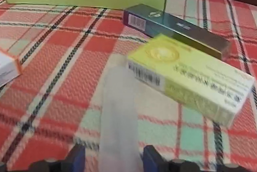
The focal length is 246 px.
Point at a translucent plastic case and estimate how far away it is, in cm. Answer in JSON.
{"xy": [119, 126], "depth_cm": 17.4}
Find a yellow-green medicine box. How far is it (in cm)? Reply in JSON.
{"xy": [191, 77], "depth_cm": 21.4}
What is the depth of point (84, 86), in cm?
23.2
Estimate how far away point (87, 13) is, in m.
0.354
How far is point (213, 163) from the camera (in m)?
0.167
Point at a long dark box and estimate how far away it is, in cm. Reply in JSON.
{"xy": [174, 28], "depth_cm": 28.4}
